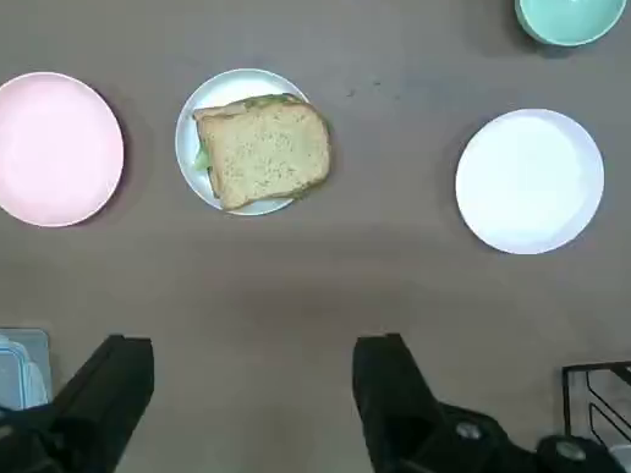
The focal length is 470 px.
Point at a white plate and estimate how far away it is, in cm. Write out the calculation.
Position in the image: (531, 169)
Opposite edges: (476, 234), (583, 128)
Apparent size = √((583 - 476)² + (234 - 128)²) = 151 px
Actual size ≈ 18.6 cm
Depth = focal length · actual size / apparent size = 470 · 18.6 / 151 = 57.9 cm
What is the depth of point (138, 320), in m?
0.653
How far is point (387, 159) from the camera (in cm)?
61.2
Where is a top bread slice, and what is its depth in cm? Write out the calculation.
Position in the image: (267, 147)
Opposite edges: (211, 161), (328, 134)
Apparent size = √((328 - 211)² + (161 - 134)²) = 120 px
Actual size ≈ 14.1 cm
Depth = focal length · actual size / apparent size = 470 · 14.1 / 120 = 55.2 cm
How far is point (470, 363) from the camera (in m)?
0.641
